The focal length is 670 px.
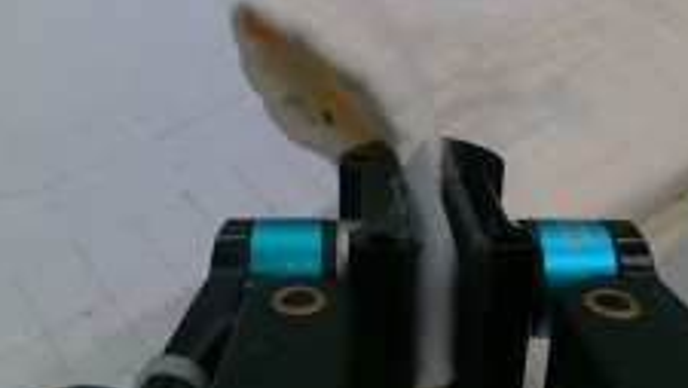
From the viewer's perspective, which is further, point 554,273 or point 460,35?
point 460,35

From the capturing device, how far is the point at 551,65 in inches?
6.38

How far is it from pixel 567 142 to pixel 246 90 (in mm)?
162

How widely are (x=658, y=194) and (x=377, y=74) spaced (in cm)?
6.7

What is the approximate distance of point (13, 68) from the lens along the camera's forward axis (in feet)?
0.918

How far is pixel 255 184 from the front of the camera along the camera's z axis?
23.8 centimetres

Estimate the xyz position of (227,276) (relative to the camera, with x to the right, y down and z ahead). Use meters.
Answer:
(-0.015, 0.010, 0.084)

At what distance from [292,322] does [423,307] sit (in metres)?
0.024

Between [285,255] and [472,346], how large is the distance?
2.6 cm

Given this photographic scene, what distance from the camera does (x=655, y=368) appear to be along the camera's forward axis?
0.062m

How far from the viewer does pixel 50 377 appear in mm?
185

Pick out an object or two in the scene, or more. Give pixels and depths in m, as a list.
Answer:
- cloth (619,59): 0.167 m

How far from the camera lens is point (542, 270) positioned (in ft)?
0.268

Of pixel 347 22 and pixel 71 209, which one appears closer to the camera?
pixel 347 22

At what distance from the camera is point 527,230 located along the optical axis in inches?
3.19

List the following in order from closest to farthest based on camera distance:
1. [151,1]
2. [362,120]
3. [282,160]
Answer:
1. [362,120]
2. [282,160]
3. [151,1]

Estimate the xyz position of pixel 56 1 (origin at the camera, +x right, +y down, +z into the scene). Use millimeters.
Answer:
(-139, -94, 318)

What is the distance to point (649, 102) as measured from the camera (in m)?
0.160
